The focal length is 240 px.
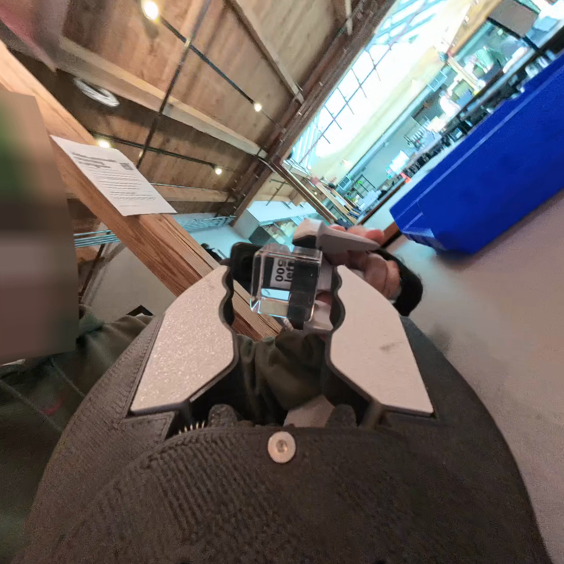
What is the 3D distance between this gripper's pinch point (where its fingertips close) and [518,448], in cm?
15.5

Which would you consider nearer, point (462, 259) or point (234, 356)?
point (234, 356)

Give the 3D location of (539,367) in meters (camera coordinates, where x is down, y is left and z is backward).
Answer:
(0.052, -0.156, -0.144)

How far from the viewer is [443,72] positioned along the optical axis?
4692 mm

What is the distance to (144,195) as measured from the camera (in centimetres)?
107.4

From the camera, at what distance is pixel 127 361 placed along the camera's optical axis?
73 millimetres

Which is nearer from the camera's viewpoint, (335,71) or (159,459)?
(159,459)

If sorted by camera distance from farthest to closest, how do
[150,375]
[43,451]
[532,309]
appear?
[43,451]
[532,309]
[150,375]

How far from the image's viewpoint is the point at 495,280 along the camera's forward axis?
0.772ft

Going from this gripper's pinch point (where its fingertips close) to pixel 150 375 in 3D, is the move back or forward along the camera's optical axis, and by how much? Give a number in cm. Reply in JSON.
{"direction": "back", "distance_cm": 7.6}

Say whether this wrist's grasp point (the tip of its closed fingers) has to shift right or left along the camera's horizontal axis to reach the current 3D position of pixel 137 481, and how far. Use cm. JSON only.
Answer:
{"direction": "left", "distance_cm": 2.8}

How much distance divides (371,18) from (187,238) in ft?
17.63

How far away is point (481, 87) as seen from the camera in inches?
131.28

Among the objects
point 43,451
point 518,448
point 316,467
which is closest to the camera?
point 316,467

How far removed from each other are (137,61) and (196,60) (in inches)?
29.08

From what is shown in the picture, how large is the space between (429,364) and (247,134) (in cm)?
546.8

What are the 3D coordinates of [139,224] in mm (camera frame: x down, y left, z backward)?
(-235, 585, -968)

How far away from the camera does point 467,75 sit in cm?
446.0

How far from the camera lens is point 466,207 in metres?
0.29

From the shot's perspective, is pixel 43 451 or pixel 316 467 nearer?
pixel 316 467

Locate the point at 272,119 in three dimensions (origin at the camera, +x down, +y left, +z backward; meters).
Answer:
(-3.229, 0.184, -4.700)

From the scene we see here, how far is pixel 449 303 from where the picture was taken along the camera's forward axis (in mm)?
265

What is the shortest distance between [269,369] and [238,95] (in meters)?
4.57

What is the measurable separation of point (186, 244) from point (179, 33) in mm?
2795

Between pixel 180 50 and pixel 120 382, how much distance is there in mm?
3741

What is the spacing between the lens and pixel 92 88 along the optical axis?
199.6cm

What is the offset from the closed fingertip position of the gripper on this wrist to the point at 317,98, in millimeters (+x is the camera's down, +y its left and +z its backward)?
(-3499, -676, -4379)
